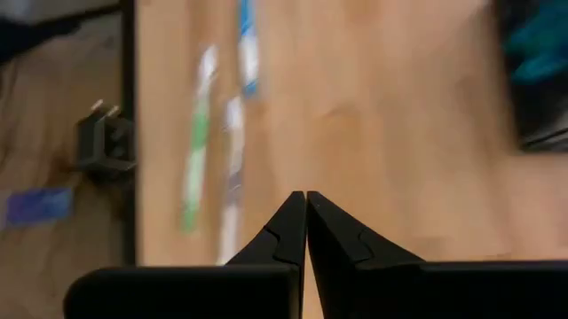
Q: Estimate how far from the lens pixel (298, 178) is. Use cm.
A: 27.0 cm
Q: Estimate how far from the lens pixel (241, 257) is. Use cm.
A: 6.1 cm
Q: Estimate how far from the lens pixel (167, 218) is. Use cm.
A: 28.2 cm
Q: Estimate how far from the lens pixel (88, 132) is. Use cm.
A: 25.8 cm
